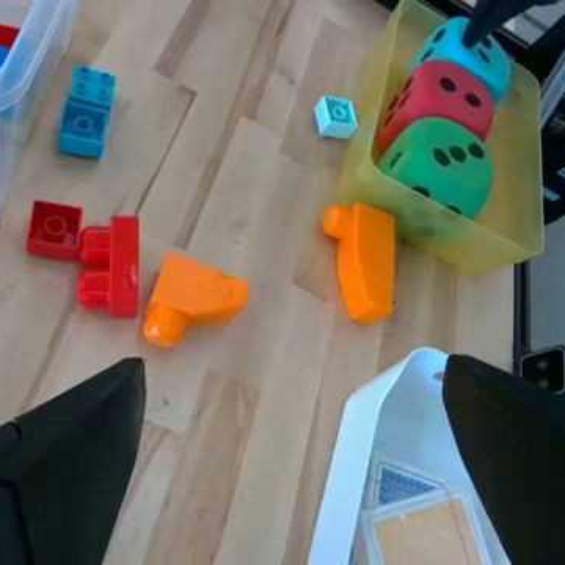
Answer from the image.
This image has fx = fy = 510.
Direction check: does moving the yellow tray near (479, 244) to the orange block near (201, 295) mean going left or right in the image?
left

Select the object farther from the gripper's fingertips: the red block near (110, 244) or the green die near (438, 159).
green die

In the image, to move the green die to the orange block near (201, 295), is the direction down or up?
down

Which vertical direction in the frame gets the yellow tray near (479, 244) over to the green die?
up

